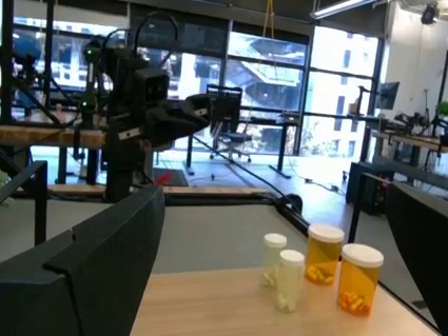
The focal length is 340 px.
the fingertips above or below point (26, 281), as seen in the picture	above
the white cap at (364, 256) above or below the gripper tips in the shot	below
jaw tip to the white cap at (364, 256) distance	312mm
